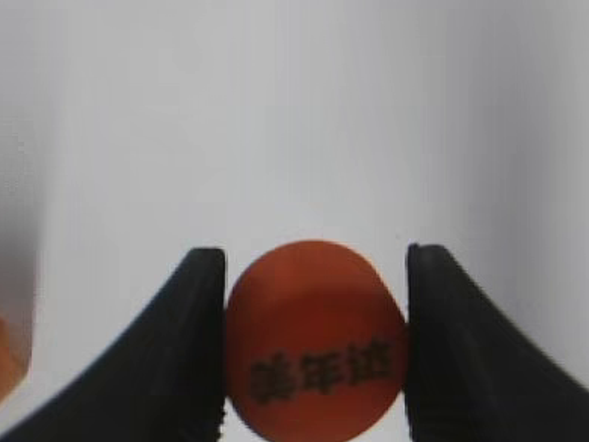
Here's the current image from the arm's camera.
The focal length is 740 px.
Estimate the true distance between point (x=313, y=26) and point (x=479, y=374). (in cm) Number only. 34.1
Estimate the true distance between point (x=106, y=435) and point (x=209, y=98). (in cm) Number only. 34.7
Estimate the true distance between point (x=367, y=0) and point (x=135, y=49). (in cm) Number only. 13.2
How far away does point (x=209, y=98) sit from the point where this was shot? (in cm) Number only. 40.8
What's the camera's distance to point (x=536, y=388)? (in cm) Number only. 8.0
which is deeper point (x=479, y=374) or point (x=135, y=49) point (x=135, y=49)
